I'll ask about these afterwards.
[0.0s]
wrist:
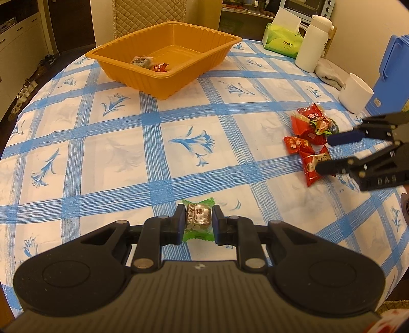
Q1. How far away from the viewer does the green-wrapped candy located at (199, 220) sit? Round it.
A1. 14 cm

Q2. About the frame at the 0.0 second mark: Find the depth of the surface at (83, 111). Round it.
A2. 27 cm

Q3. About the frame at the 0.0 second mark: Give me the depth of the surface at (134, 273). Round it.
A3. 5 cm

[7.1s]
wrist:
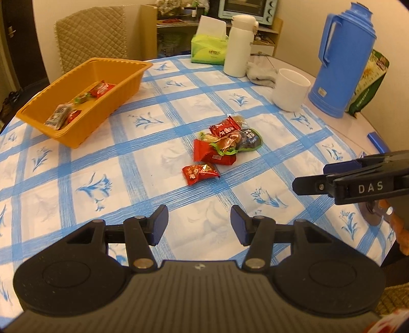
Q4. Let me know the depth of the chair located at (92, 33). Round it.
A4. 77 cm

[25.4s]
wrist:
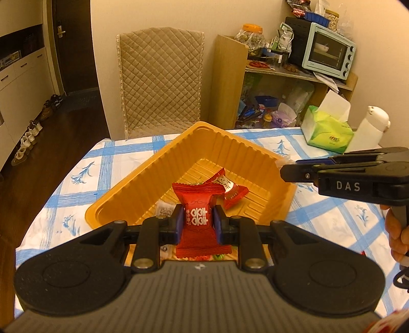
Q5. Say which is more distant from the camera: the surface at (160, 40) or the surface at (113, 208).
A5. the surface at (160, 40)

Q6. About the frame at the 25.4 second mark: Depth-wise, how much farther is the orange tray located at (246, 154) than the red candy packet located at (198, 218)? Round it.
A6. 19 cm

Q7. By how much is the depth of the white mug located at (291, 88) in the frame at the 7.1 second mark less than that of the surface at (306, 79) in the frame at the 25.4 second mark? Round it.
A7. 46 cm

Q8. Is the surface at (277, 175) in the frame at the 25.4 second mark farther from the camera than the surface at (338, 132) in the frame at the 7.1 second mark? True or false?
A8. false

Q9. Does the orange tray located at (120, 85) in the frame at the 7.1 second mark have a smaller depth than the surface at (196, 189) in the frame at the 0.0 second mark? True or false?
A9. false

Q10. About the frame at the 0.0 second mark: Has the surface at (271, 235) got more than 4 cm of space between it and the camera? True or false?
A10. true

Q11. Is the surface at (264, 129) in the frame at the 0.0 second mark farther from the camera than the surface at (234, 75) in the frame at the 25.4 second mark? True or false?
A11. false

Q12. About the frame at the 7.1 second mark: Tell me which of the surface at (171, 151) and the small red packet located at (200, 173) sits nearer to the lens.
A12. the small red packet located at (200, 173)

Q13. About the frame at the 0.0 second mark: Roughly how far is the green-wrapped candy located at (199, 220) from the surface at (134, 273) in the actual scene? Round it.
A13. 9 cm

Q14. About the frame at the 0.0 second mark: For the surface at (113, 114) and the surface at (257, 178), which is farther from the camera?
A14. the surface at (113, 114)

